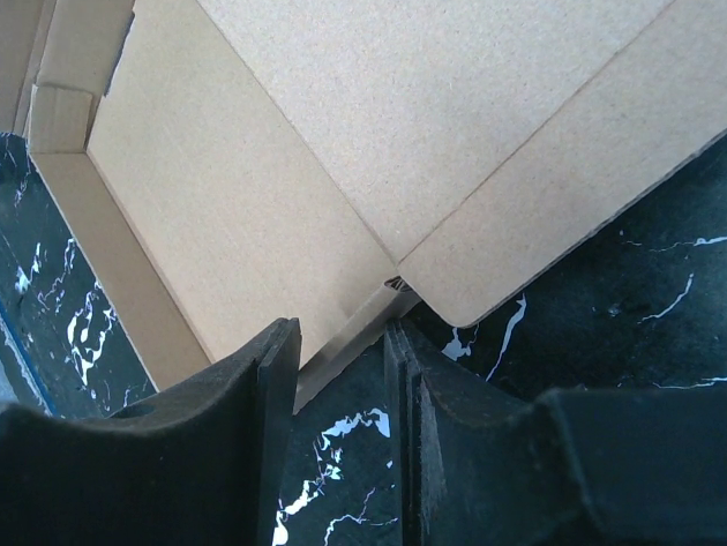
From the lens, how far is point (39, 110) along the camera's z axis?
0.235 m

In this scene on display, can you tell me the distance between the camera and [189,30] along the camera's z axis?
19.8 centimetres

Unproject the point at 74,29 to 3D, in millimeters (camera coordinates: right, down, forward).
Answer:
(-138, -116, 216)

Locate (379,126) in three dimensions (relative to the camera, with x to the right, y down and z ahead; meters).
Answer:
(0.005, -0.046, 0.142)

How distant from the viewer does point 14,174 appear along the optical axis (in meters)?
0.335

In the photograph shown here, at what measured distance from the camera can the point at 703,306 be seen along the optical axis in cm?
10.8

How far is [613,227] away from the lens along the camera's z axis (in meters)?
0.117

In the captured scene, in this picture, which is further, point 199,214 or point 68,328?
point 68,328

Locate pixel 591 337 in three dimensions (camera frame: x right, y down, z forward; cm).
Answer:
(6.3, 1.8, 12.4)

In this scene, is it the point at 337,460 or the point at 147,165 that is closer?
the point at 337,460

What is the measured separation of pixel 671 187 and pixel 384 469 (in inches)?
5.22

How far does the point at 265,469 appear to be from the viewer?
9.7 cm

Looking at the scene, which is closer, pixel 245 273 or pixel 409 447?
pixel 409 447

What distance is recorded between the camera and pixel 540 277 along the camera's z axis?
129mm

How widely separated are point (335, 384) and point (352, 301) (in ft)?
0.123

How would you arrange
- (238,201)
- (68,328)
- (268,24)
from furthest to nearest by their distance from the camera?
(68,328) > (238,201) > (268,24)

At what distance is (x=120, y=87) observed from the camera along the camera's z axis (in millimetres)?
235

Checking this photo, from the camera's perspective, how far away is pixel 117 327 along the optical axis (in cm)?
27.8

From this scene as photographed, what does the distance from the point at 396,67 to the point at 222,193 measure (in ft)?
0.327

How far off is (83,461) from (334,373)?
0.134 meters

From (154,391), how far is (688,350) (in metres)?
0.259

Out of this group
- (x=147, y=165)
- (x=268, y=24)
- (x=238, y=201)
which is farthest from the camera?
(x=147, y=165)

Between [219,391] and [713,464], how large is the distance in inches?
2.91
